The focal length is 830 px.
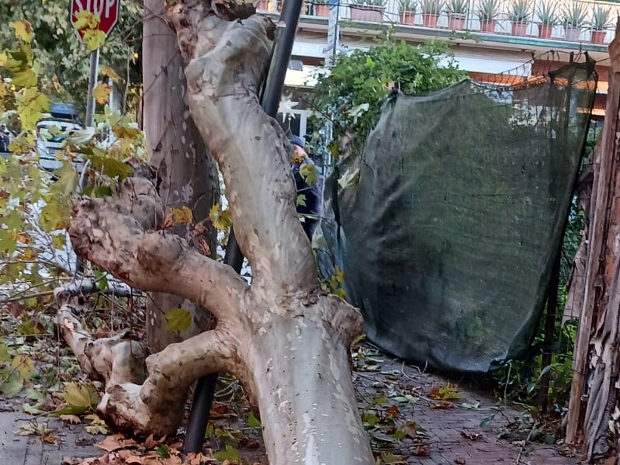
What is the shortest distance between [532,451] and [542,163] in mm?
1780

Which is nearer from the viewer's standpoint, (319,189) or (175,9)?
(175,9)

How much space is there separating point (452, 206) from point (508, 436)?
1862mm

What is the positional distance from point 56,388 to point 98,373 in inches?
23.8

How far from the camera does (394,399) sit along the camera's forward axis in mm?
5854

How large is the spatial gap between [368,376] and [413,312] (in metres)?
0.65

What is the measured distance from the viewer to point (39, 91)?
16.8 feet

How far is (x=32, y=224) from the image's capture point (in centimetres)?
571

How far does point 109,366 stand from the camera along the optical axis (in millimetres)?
4942

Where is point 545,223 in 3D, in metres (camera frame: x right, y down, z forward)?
(1.48, -0.06, 5.14)

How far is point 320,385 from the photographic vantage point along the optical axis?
341cm

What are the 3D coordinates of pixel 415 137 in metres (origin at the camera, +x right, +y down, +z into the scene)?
(0.85, -0.77, 6.68)

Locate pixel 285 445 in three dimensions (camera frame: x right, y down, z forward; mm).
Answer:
(-96, 838, 3244)

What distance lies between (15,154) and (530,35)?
17471 mm

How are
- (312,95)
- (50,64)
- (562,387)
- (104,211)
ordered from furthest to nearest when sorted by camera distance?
(50,64), (312,95), (562,387), (104,211)

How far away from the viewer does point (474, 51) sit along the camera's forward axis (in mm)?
20897

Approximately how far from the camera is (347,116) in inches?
337

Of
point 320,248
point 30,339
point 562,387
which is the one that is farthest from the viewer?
point 320,248

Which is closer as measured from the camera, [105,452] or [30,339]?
[105,452]

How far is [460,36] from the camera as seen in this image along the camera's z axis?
64.9 feet

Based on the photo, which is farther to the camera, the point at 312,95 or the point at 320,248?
the point at 312,95

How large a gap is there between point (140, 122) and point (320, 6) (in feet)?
50.3

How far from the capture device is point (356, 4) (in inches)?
789
